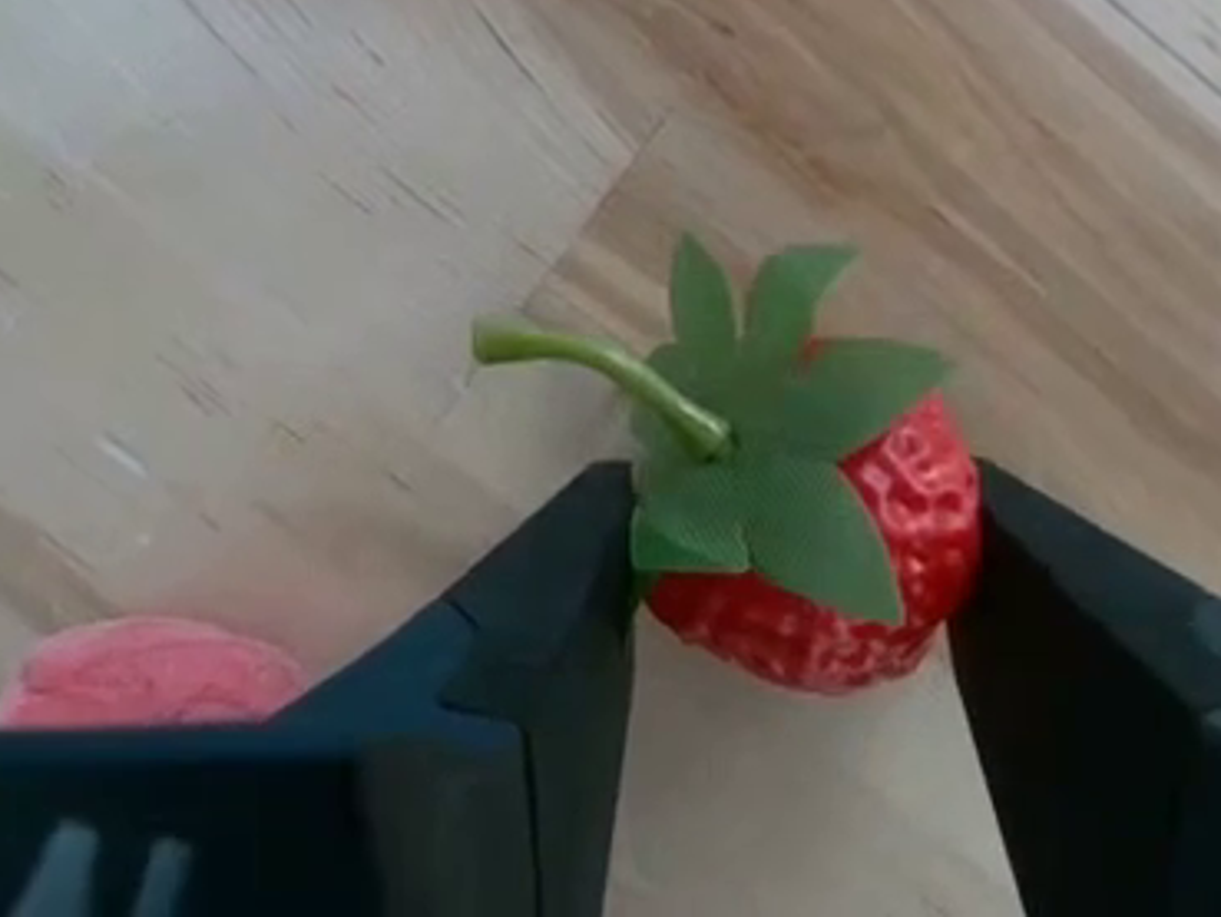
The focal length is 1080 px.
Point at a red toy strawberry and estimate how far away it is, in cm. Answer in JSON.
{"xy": [805, 481], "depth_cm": 8.9}
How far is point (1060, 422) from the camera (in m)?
0.110
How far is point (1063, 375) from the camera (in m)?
0.110
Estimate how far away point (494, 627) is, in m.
0.071
